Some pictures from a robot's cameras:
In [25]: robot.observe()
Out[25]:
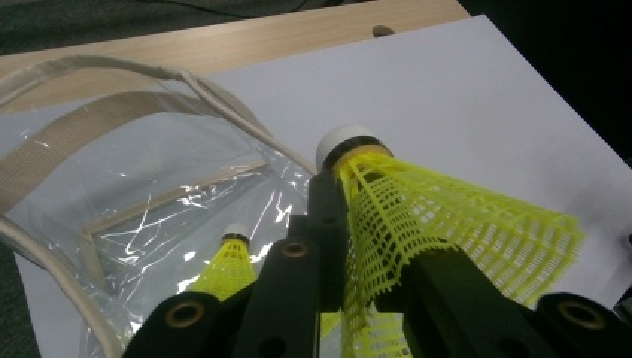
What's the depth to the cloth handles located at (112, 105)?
About 23.5 cm
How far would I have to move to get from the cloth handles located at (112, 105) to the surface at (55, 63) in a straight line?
About 4.3 cm
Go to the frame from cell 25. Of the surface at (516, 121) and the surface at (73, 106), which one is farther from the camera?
The surface at (516, 121)
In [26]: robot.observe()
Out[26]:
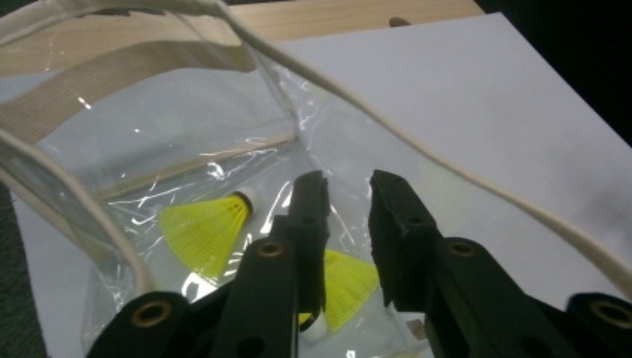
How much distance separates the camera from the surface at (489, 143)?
About 45.7 cm
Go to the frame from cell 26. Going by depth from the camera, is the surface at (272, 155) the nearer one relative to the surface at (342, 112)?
Yep
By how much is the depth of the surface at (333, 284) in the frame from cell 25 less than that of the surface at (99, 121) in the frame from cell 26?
22.8 cm
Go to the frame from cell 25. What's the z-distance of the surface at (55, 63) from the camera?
About 19.8 cm
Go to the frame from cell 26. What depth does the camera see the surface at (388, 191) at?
About 9.4 cm
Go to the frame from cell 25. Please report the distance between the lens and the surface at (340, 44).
About 52.9 cm
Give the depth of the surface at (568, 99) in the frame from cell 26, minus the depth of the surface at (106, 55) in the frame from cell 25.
38.1 cm
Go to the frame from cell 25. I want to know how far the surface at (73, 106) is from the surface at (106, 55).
About 20.0 cm
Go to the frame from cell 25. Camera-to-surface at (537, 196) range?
About 46.8 cm
